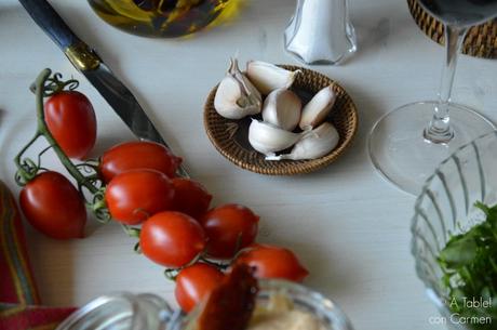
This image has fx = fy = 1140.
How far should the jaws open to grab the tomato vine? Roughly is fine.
0.04 m

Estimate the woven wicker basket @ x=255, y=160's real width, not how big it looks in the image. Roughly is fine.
0.09 m

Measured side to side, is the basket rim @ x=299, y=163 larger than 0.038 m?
Yes

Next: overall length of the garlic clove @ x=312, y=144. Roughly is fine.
0.05 m

